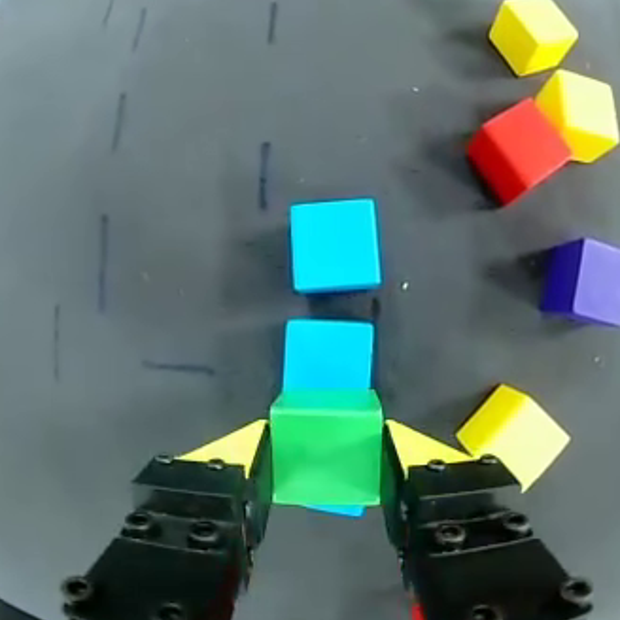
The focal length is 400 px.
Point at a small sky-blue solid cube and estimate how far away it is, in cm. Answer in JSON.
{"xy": [333, 233], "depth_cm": 13.8}
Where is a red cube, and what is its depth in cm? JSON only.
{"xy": [518, 148], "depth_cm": 13.5}
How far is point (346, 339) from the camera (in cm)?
13.4
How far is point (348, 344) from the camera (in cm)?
13.4
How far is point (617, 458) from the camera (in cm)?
14.6
